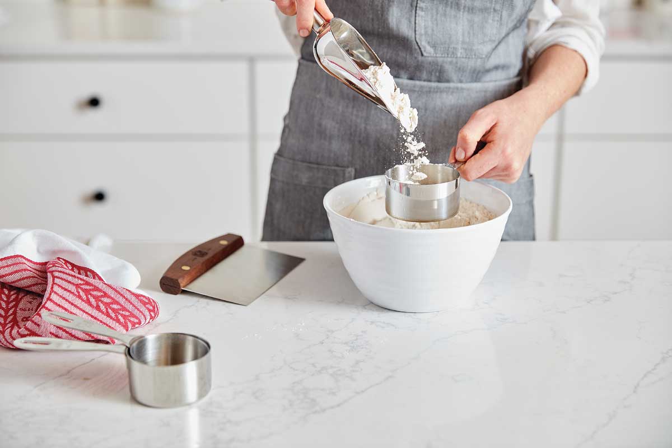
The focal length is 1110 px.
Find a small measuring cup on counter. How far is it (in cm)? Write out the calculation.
Location: (144, 358)
Edge pixels: (17, 339), (211, 381)
Size in the image = sqrt((211 - 17)^2 + (381 - 339)^2) = 198 px
Real size ≈ 19.3 cm
Distance = focal length * real size / size in the image = 1110 * 19.3 / 198 = 108.2 cm
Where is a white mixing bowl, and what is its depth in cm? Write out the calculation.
Location: (416, 251)
Edge pixels: (336, 245), (493, 255)
Size in the image = sqrt((493 - 336)^2 + (255 - 245)^2) = 157 px
Real size ≈ 17.3 cm
Distance = focal length * real size / size in the image = 1110 * 17.3 / 157 = 122.3 cm
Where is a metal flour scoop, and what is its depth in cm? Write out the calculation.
Location: (346, 56)
Edge pixels: (313, 12), (393, 115)
Size in the image = sqrt((393 - 313)^2 + (115 - 12)^2) = 130 px
Real size ≈ 15.2 cm
Distance = focal length * real size / size in the image = 1110 * 15.2 / 130 = 129.8 cm
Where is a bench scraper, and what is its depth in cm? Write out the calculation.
Location: (228, 270)
Edge pixels: (163, 275), (303, 260)
Size in the image = sqrt((303 - 163)^2 + (275 - 260)^2) = 141 px
Real size ≈ 16.9 cm
Distance = focal length * real size / size in the image = 1110 * 16.9 / 141 = 133.0 cm
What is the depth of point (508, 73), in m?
1.578
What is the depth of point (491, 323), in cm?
121.3
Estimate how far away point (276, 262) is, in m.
1.368
